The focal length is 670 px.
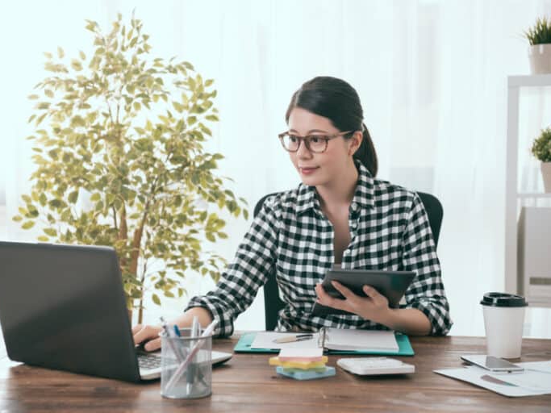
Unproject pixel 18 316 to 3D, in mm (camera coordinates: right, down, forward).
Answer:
(-469, 201, 1227)

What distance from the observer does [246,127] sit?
3.00m

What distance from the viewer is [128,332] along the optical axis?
42.8 inches

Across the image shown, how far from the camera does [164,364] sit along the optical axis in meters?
1.07

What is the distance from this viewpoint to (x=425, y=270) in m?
1.77

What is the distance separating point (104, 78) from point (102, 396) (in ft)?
5.07

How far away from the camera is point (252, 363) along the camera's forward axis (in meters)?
1.28

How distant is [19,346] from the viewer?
1272 millimetres

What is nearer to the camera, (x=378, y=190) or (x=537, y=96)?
(x=378, y=190)

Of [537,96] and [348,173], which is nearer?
[348,173]

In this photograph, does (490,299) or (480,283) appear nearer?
(490,299)

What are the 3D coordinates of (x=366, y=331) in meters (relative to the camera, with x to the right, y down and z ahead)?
(0.21, 0.29, 1.54)

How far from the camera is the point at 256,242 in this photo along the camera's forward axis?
186 cm

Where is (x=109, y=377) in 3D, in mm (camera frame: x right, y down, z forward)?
(-288, 297, 1163)

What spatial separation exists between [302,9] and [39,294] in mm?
2091

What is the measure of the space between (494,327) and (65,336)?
32.1 inches

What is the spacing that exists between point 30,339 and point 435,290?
3.28 ft

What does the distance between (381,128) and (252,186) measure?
625 millimetres

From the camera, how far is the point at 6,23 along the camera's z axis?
3114mm

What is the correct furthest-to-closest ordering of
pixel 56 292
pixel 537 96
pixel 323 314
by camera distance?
1. pixel 537 96
2. pixel 323 314
3. pixel 56 292

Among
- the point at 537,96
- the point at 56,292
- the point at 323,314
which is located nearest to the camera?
the point at 56,292

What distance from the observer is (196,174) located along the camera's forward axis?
2362 mm

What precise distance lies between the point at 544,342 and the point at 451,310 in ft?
4.71
